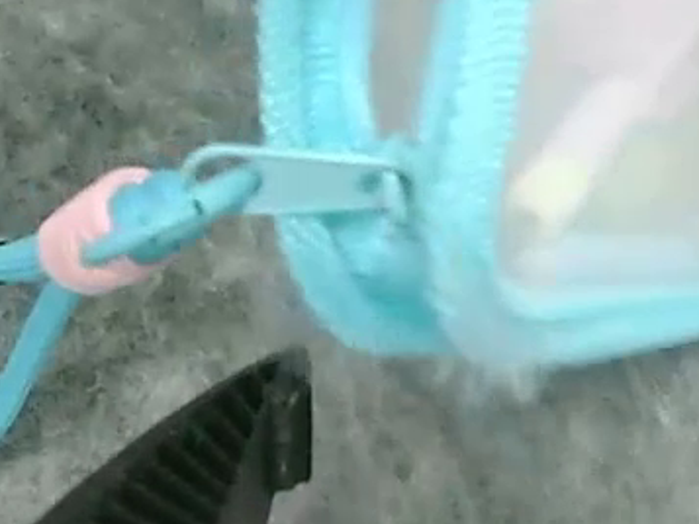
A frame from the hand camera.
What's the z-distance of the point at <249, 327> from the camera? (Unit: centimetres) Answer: Roughly 20.3 centimetres from the viewpoint.
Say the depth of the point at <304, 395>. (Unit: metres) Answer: I'd estimate 0.121 metres.
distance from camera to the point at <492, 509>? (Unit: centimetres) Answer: The depth is 22.0 centimetres.
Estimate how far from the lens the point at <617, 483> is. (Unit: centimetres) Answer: I'd say 23.3 centimetres.
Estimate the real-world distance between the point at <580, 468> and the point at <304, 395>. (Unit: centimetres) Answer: Straight line: 13.2 centimetres.
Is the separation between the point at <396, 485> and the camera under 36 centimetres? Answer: yes
